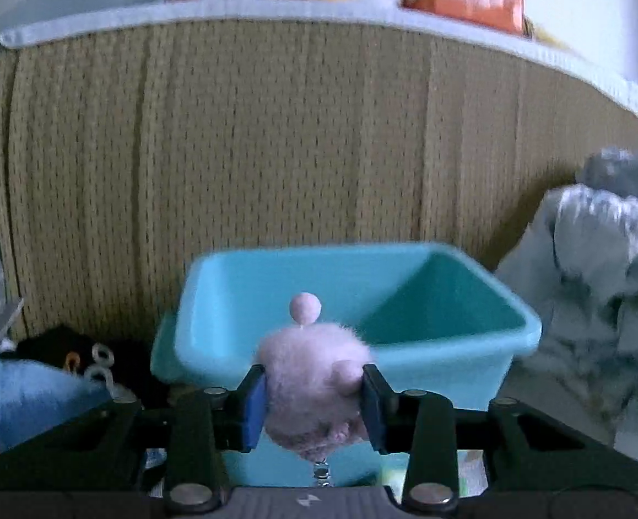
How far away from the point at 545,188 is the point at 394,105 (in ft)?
0.901

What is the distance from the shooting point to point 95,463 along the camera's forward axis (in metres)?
0.061

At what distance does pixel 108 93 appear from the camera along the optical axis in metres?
0.379

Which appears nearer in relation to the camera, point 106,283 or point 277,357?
point 277,357

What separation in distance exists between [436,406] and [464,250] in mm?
450

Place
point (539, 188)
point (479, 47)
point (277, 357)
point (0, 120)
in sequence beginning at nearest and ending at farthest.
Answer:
point (277, 357), point (0, 120), point (479, 47), point (539, 188)

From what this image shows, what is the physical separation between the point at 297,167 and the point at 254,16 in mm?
182

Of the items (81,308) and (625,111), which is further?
(625,111)

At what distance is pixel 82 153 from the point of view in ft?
1.272

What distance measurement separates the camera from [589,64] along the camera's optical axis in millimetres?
524

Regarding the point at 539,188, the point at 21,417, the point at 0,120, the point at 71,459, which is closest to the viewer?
the point at 71,459

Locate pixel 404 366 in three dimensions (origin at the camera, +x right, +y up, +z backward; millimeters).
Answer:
(51, -63, -235)

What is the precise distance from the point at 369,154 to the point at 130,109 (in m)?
0.275

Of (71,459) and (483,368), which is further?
(483,368)

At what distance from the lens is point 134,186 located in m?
0.416

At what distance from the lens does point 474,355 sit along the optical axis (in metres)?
0.245

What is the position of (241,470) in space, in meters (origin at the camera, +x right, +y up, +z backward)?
(-0.058, -0.156, -0.274)

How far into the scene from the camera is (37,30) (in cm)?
33.2

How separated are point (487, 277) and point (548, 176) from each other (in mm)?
317

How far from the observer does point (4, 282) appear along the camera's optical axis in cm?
37.7

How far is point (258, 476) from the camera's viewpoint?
0.277 metres

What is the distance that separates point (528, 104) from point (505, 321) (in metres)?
0.374

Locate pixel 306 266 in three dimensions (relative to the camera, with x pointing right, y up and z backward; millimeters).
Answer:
(-12, -7, -385)
